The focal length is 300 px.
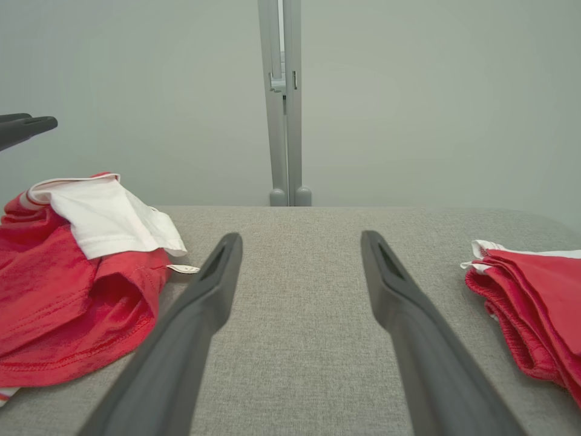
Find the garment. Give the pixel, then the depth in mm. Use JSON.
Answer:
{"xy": [36, 303], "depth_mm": 213}

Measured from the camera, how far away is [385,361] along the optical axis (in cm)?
21.8

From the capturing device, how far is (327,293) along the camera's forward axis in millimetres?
271

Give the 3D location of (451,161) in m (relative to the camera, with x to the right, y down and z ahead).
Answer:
(0.323, -0.112, 0.592)

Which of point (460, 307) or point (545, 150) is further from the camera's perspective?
point (545, 150)

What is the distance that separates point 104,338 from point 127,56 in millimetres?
503

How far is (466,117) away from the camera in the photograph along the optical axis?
541 millimetres

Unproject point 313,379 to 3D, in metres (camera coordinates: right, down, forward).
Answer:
(0.016, 0.113, 0.207)

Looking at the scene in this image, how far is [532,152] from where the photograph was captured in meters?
0.572

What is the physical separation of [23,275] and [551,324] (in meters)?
0.380

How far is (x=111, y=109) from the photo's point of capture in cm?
56.9

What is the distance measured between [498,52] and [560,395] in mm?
503

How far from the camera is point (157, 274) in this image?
26.1cm

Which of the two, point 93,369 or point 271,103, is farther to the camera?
point 271,103

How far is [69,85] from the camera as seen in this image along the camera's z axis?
0.537 meters

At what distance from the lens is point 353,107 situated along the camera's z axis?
21.82 inches

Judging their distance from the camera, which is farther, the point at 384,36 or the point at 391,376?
the point at 384,36

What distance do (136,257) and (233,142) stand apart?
0.407 meters
